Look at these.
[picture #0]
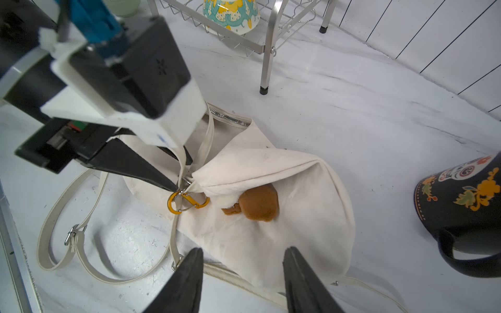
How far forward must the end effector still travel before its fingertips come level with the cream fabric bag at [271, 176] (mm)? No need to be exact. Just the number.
89
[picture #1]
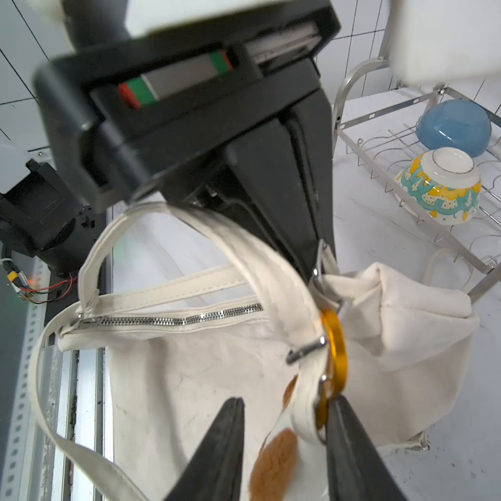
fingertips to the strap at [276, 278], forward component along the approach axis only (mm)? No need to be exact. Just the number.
16
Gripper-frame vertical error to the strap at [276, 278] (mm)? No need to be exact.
up 39
